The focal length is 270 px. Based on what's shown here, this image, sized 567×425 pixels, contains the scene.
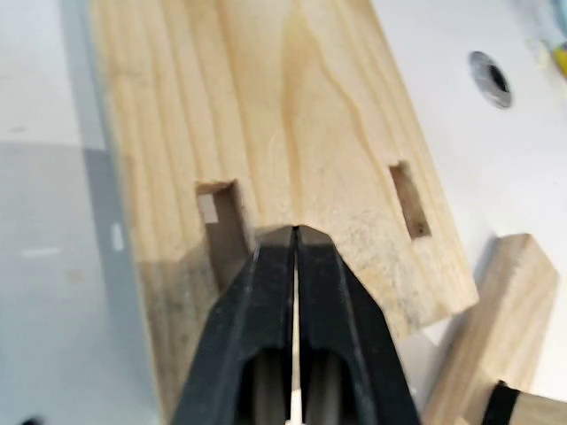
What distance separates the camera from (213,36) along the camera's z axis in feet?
0.359

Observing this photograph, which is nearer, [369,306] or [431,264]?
[369,306]

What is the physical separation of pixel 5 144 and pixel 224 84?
8.5 centimetres

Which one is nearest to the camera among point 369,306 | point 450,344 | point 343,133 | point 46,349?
point 369,306

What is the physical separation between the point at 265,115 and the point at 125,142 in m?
0.053

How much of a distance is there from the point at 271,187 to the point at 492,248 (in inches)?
7.99

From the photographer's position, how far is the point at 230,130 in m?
0.105

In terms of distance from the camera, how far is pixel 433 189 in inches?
5.68

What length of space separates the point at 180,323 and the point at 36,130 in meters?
0.095

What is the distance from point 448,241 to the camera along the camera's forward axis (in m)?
0.143

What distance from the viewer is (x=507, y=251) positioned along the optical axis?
205mm

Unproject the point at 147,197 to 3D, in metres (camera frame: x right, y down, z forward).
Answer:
(-0.046, -0.010, 0.088)

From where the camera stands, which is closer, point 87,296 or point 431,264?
point 87,296

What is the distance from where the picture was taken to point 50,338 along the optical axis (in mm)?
92

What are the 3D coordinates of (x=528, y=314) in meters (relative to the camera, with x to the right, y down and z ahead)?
(0.167, 0.061, 0.185)

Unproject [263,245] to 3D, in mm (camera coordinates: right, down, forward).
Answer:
(-7, 6, 78)

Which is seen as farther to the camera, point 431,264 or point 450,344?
point 450,344

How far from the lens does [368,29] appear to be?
0.503 feet

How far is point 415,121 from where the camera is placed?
15.2cm

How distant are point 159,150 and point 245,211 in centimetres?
3.6

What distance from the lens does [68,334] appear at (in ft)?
0.309

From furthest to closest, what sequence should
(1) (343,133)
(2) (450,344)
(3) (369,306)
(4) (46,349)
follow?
(2) (450,344) > (1) (343,133) > (4) (46,349) > (3) (369,306)
